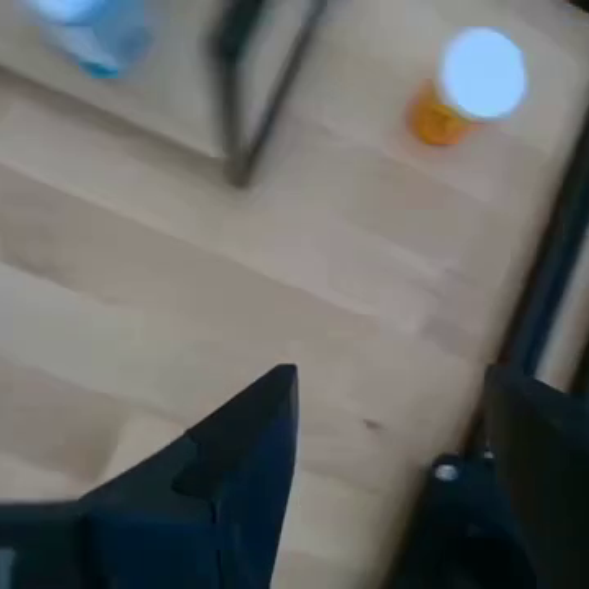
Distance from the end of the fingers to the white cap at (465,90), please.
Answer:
189 millimeters
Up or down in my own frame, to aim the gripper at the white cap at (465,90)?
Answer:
up
